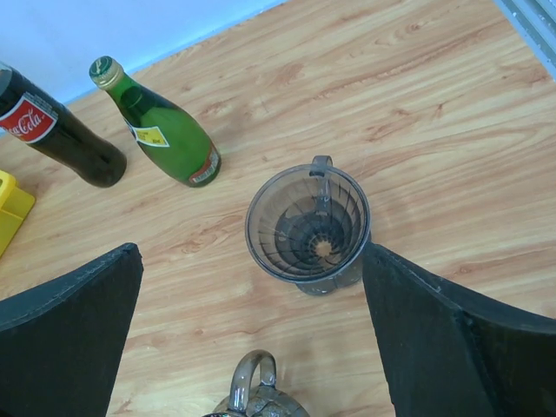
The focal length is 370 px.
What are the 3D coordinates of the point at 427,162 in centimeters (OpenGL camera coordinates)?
(15.1, 4.6, -38.7)

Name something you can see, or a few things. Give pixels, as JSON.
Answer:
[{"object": "clear dripper", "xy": [307, 228]}]

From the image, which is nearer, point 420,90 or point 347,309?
point 347,309

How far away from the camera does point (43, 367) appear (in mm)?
78

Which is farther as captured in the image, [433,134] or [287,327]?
[433,134]

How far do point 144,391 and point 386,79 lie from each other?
0.439 m

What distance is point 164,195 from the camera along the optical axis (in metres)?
0.479

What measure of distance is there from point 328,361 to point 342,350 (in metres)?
0.016

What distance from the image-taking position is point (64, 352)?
0.283 feet

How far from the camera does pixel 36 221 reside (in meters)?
0.539

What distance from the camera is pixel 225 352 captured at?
1.217ft

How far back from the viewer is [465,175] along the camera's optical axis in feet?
1.213

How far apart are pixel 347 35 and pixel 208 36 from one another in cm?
22.5

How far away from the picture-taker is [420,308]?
99 mm

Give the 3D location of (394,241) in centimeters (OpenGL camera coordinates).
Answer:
(11.1, -3.2, -36.5)

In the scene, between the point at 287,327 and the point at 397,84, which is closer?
the point at 287,327

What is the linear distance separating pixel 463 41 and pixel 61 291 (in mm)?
481

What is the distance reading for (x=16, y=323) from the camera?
69 mm
